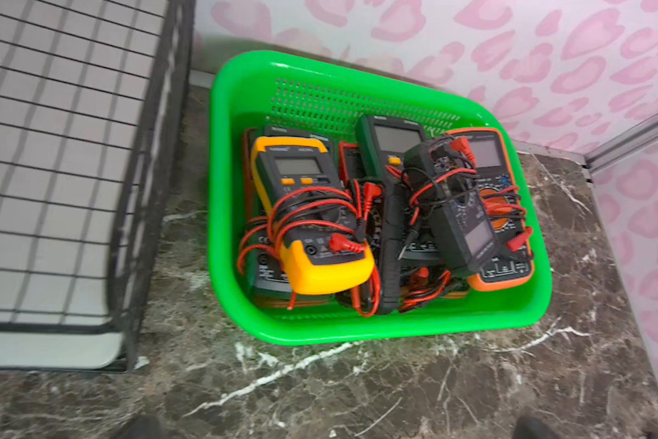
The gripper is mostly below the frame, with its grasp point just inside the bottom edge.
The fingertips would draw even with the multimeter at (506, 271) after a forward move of 27 cm.
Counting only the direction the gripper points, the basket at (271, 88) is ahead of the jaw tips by 33 cm.
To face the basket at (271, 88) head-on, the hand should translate 6 cm to the left and 4 cm up.
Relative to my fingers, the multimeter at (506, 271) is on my right.
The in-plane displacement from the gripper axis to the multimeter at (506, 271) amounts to 18 cm to the right and 13 cm down.
